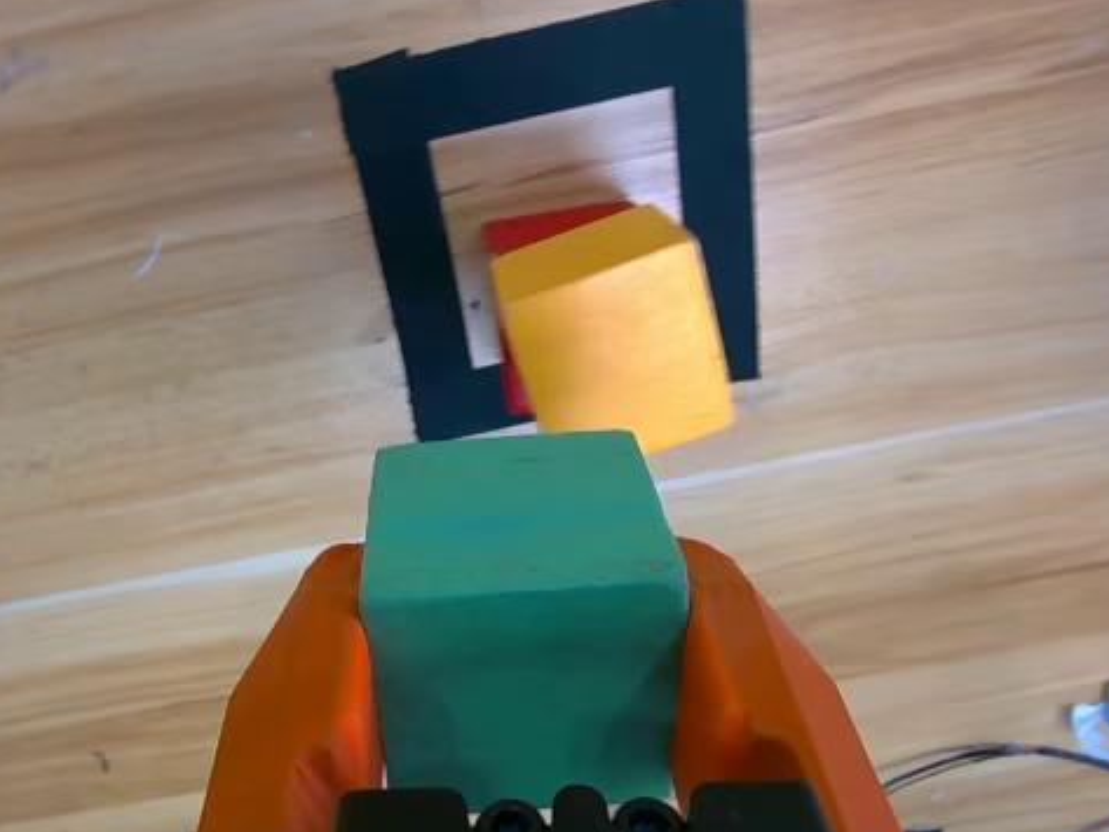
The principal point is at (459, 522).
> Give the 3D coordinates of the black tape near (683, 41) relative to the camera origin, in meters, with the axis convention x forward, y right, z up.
(0.226, 0.055, 0.119)
